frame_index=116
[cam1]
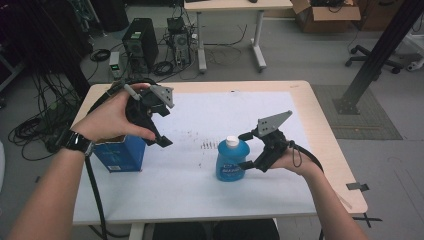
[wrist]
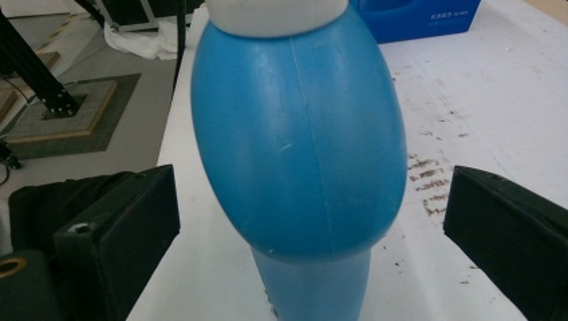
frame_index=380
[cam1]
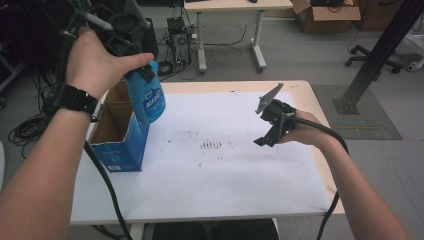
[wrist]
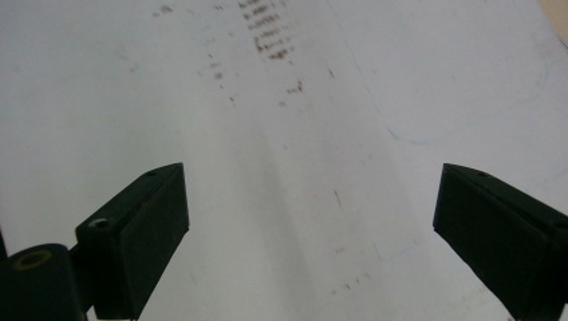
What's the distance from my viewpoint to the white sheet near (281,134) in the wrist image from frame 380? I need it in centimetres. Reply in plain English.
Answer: About 23.8 cm.
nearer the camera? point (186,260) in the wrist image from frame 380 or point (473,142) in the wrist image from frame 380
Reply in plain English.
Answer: Point (186,260) in the wrist image from frame 380 is in front.
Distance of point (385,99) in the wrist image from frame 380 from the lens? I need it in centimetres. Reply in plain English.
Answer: That's 25.2 cm.
